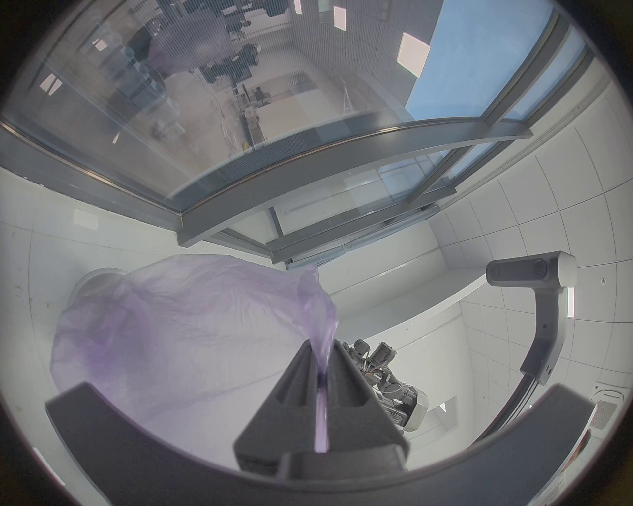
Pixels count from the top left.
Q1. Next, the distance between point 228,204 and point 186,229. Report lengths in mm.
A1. 244 millimetres

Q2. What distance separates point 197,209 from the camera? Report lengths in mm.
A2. 675 millimetres

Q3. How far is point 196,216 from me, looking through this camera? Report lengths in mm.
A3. 674 millimetres

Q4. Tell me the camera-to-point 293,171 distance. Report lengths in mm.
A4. 672 millimetres

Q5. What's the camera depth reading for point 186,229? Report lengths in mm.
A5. 672 millimetres

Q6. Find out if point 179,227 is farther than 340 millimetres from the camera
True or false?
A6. true

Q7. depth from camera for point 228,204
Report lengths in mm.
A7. 672 millimetres

